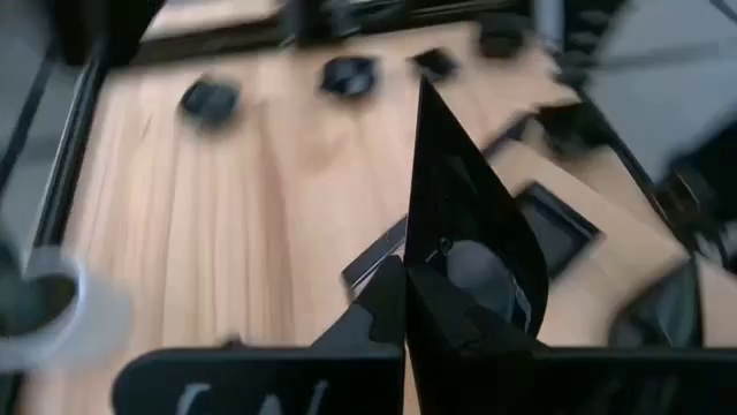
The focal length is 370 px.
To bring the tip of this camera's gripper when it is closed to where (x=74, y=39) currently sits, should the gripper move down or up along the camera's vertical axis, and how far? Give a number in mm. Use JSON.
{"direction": "up", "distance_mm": 125}

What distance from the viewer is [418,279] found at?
0.284 feet

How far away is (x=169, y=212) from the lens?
469mm

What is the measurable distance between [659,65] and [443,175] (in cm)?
239.1

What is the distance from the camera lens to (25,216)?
1.493 ft

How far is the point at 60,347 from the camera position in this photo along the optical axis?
335 millimetres

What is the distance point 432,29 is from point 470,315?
67.8cm

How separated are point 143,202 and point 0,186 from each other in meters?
0.187

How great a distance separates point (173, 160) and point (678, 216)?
2.088 ft

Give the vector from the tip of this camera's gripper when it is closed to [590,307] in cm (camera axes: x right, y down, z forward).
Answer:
(13.5, 4.5, 13.7)

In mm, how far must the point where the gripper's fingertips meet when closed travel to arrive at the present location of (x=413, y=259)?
12

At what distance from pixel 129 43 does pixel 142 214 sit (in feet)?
0.998

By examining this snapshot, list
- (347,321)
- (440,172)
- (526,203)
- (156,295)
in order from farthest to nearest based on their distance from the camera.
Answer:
1. (156,295)
2. (526,203)
3. (440,172)
4. (347,321)

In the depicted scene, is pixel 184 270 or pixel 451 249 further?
pixel 184 270

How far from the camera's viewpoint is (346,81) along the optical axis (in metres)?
0.545

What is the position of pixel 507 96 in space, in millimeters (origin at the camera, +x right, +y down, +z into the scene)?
(205, -174, 562)

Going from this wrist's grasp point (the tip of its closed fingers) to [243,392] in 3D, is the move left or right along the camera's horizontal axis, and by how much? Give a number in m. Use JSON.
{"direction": "left", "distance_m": 0.022}

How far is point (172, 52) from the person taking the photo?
0.623 m

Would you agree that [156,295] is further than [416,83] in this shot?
No

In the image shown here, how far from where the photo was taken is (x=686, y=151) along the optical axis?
459 mm

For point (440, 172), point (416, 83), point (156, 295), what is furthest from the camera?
point (416, 83)

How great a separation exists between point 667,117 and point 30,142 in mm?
2200

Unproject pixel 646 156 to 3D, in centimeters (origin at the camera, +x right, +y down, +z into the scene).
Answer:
(36.8, -7.4, 49.4)

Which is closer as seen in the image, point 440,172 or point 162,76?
point 440,172

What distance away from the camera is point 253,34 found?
64.2cm

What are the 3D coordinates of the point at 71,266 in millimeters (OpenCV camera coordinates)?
(-290, 54, 356)

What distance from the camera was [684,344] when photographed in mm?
216
